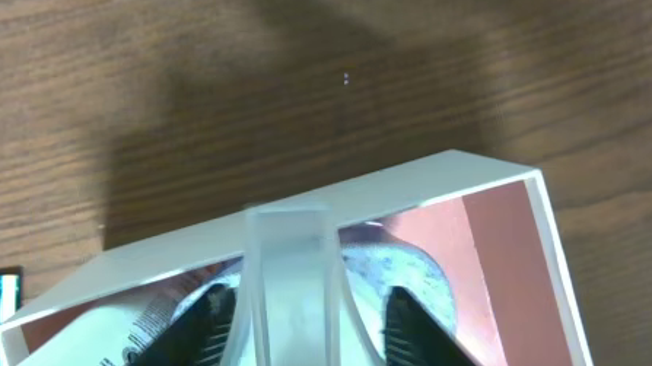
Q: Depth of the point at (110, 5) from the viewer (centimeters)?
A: About 22.8 cm.
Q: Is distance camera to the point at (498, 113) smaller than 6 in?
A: No.
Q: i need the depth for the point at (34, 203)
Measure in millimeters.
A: About 239 mm.
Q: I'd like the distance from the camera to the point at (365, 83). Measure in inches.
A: About 9.5 in.
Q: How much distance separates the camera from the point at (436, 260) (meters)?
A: About 0.255 m.
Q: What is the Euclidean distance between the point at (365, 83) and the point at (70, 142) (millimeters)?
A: About 155 mm.
